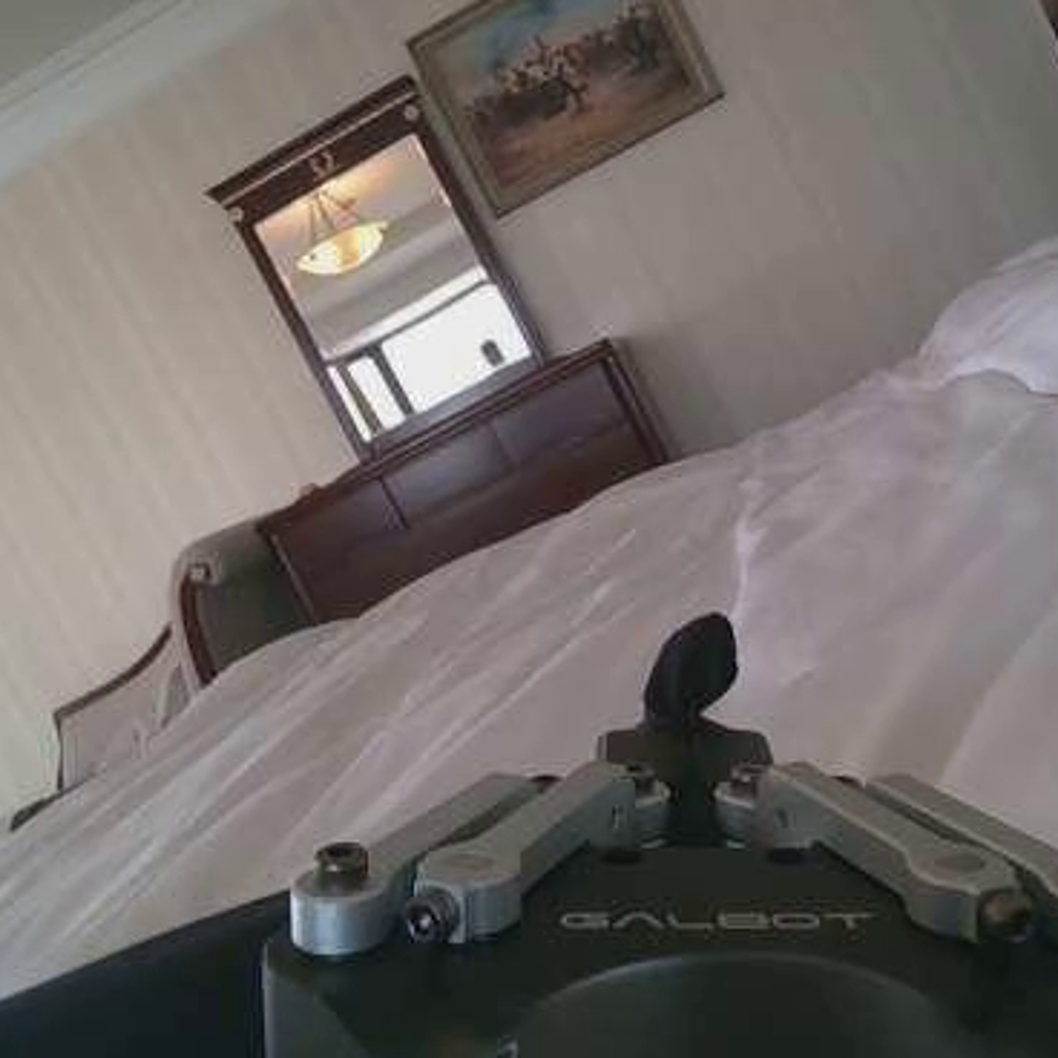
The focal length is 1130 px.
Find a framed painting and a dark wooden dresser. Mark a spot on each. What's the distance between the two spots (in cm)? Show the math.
Framed painting: at (573, 64), depth: about 335.3 cm
Dark wooden dresser: at (562, 432), depth: about 306.7 cm
Offset across the image: about 111.6 cm
Depth offset = 335.3 - 306.7 = 28.6 cm
Total distance = sqrt(offset across the image^2 + depth offset^2) = sqrt(111.6^2 + 28.6^2) = 115.2 cm
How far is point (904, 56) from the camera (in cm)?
327.6
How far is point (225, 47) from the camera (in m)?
3.416
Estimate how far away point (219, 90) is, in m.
3.434
